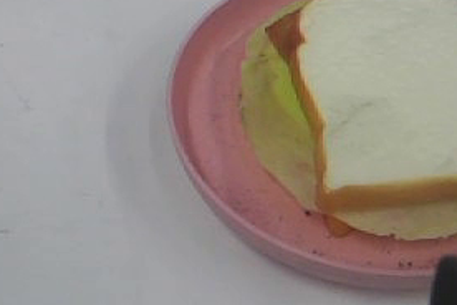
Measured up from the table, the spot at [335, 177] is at 5.0cm.
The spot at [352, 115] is 5.1cm above the table.
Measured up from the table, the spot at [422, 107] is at 5.1cm.
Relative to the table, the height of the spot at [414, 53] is 5.1cm.
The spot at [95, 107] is 0.0cm above the table.
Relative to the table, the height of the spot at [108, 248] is 0.0cm.
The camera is 36.2cm above the table.
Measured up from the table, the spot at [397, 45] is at 5.2cm.
